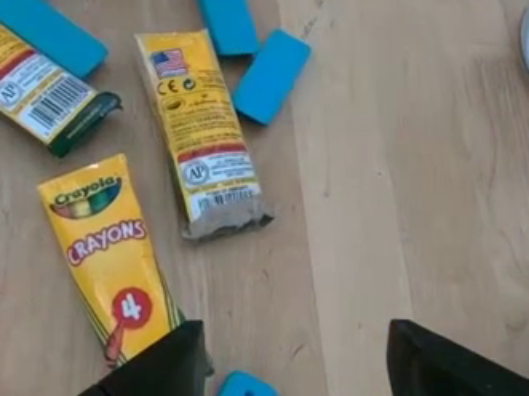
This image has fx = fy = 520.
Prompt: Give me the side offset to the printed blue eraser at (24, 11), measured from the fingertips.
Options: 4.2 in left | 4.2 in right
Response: 4.2 in left

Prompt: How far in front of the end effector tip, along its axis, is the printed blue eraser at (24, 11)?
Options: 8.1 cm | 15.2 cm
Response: 15.2 cm

